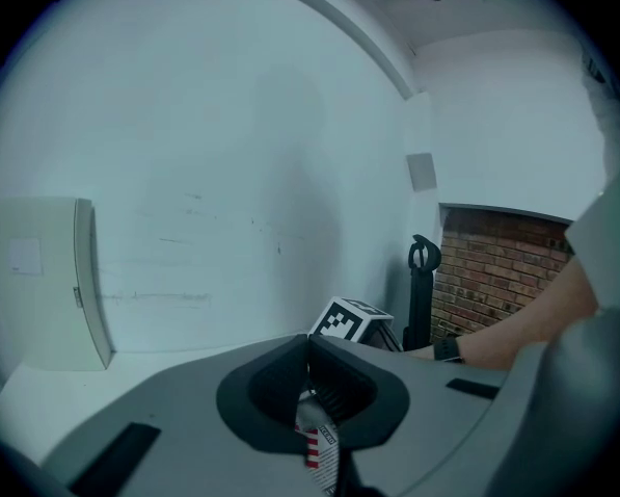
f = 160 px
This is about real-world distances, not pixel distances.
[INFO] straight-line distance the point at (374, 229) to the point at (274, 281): 45.8 centimetres.
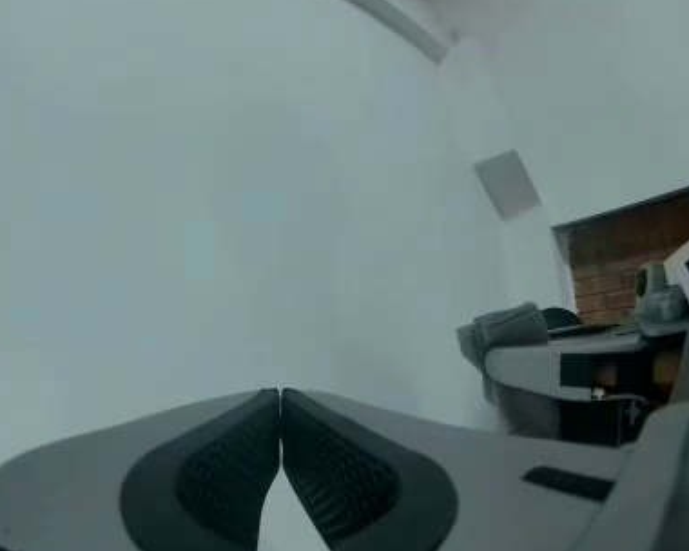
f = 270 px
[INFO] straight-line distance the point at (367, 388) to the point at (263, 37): 65.7 centimetres.
